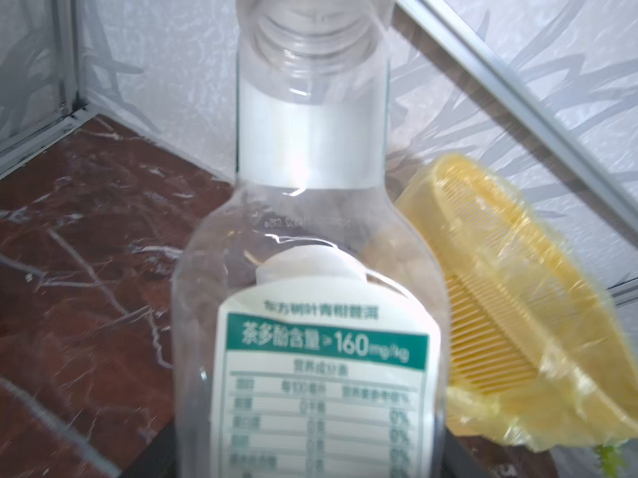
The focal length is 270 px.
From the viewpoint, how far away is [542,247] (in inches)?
14.73

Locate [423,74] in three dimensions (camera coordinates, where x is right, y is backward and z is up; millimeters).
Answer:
(158, -420, 236)

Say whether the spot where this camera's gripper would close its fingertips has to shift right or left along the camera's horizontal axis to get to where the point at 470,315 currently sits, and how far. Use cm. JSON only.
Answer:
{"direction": "right", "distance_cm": 12.0}

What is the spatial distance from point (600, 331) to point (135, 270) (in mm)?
554

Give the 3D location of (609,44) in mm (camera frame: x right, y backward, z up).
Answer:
(390, -384, 246)

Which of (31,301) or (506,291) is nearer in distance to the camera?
(506,291)

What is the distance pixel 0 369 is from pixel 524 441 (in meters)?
0.461

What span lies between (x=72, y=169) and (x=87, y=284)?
0.178 metres

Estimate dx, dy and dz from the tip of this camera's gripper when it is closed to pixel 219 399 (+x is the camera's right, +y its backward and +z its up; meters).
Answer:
(-0.016, 0.037, 0.018)

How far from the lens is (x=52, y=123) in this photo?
1.379ft

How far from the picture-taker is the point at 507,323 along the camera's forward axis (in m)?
0.196

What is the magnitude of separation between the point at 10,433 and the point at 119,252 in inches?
7.59

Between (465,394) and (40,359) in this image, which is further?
(40,359)

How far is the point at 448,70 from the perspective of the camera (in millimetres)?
415

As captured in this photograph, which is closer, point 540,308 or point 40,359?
point 40,359

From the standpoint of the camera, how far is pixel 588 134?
0.465 meters

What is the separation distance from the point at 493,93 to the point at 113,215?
572 millimetres

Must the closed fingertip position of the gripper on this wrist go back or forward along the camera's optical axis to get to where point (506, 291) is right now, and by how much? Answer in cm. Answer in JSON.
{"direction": "forward", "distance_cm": 9.8}

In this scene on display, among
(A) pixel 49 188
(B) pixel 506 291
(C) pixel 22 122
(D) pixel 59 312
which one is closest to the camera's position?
(B) pixel 506 291

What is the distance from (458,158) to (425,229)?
187mm

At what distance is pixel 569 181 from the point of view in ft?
1.714

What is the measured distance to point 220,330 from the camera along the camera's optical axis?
0.195ft

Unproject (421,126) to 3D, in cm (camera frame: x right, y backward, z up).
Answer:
(17.6, -47.4, 18.2)

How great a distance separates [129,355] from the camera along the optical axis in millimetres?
297

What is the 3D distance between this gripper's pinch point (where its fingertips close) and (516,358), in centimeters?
18.2

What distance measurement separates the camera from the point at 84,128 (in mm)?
417

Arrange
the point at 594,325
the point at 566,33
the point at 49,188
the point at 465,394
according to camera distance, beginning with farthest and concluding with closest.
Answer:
the point at 566,33, the point at 49,188, the point at 594,325, the point at 465,394
